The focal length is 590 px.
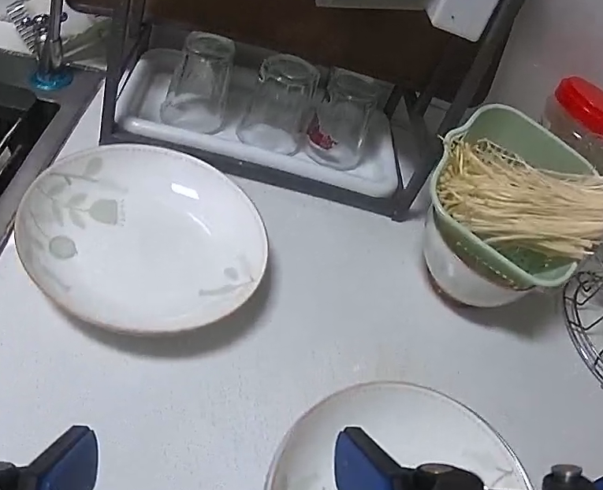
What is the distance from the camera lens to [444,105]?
1.926ft

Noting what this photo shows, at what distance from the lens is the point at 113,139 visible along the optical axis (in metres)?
0.505

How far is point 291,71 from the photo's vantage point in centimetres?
53.2

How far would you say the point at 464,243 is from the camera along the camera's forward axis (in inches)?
17.88

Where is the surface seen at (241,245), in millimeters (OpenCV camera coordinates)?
(-45, 0, 448)

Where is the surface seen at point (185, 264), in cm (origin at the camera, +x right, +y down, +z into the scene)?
(-8.8, 1.4, 44.4)

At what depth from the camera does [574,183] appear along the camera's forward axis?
45.6 cm

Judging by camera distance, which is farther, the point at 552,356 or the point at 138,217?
the point at 552,356

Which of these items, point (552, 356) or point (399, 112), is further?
point (399, 112)

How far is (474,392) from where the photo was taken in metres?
0.457

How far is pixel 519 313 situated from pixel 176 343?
0.330 meters

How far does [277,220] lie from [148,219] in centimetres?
11.4

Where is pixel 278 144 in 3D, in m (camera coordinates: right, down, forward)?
(-0.021, -0.096, 0.562)

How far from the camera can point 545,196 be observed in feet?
1.441

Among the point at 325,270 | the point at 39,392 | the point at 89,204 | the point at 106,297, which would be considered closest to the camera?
the point at 39,392

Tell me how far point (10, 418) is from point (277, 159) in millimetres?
320

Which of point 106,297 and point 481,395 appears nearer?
point 106,297

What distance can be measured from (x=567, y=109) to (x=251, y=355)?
0.418m

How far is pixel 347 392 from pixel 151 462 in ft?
0.421

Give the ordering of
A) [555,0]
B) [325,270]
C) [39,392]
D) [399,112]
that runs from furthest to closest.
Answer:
[399,112] → [555,0] → [325,270] → [39,392]

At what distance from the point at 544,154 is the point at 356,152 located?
0.603ft

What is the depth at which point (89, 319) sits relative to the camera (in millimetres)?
367

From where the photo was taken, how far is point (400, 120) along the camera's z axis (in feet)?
2.191
